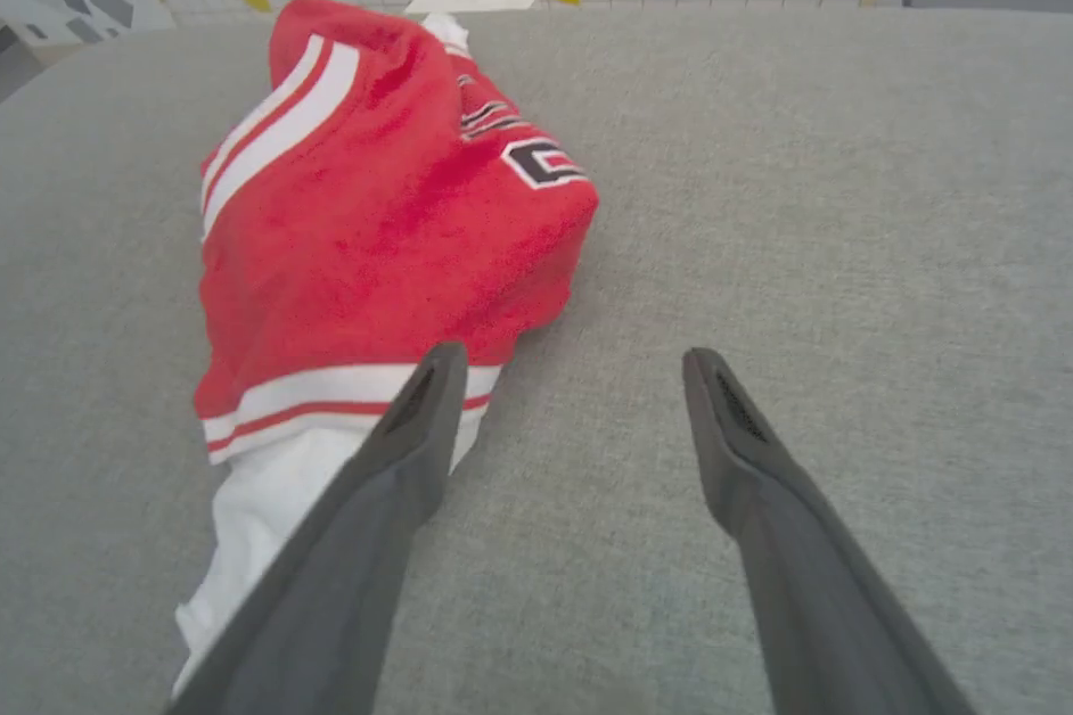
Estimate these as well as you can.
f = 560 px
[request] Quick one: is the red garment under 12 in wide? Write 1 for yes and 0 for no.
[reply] 1
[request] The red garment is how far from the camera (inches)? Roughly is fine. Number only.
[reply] 7
